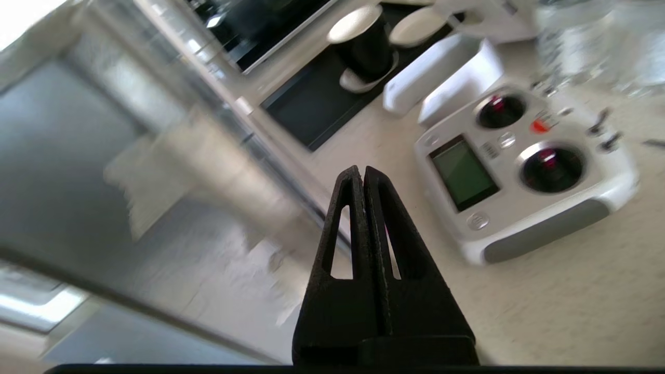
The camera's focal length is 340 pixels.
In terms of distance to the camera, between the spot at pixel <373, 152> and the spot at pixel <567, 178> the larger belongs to the spot at pixel <373, 152>.
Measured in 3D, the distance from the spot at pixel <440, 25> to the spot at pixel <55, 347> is 38.4 in.
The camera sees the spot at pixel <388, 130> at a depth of 19.4 in.
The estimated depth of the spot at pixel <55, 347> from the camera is 26.8 in.
